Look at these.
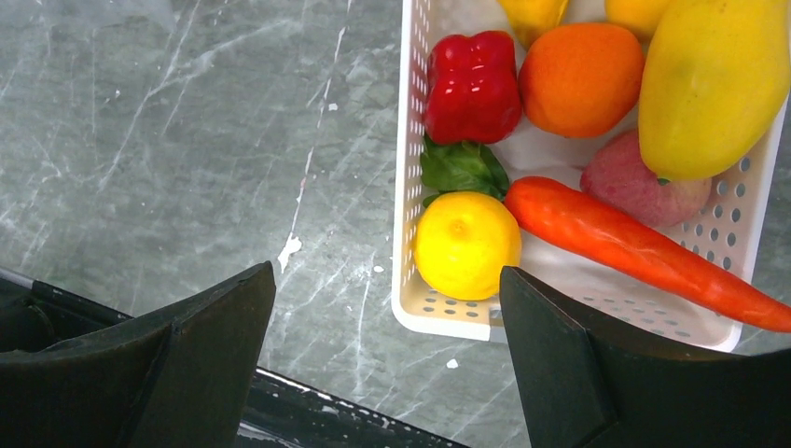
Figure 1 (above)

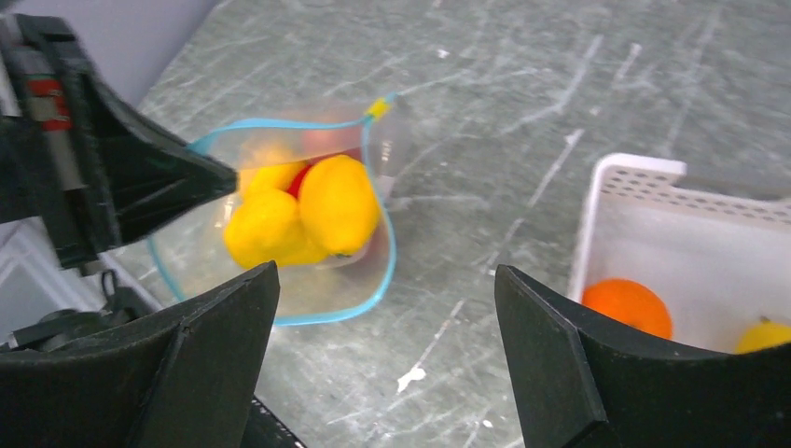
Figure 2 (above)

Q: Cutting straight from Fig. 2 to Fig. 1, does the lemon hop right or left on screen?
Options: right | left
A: right
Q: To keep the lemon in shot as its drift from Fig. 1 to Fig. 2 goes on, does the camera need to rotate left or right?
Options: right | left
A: left
